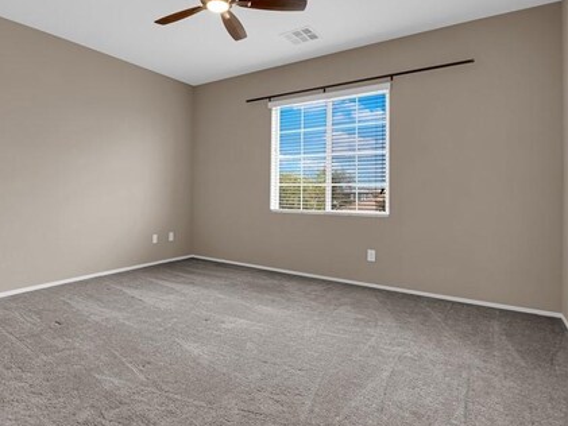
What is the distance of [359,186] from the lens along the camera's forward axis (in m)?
4.41

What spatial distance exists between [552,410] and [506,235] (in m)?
1.95

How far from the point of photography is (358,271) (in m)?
4.37

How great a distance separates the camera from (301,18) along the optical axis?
11.3 feet

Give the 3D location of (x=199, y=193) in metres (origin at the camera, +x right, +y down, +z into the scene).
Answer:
(-1.38, -0.32, 5.51)

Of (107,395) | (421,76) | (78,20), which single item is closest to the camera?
(107,395)

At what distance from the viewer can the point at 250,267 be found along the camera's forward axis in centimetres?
506

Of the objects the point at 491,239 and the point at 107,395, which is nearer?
the point at 107,395

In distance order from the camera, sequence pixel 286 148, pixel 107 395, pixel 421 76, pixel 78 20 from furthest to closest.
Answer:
1. pixel 286 148
2. pixel 421 76
3. pixel 78 20
4. pixel 107 395

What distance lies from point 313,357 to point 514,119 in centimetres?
285

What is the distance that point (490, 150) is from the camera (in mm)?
3703

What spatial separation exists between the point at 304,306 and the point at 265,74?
10.4 feet

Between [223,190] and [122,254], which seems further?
[223,190]

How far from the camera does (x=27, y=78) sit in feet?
10.7

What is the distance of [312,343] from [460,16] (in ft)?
10.8

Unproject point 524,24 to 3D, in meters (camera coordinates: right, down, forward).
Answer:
(2.12, -1.72, 3.52)

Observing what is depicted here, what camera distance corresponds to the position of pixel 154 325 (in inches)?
110

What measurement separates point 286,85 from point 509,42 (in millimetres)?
2337

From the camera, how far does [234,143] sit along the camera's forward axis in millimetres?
5168

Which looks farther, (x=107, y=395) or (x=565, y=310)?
(x=565, y=310)

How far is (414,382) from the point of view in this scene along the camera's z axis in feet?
7.33

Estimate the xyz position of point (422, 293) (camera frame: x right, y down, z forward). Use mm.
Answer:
(1383, 811, 4052)

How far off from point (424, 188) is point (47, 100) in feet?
13.6
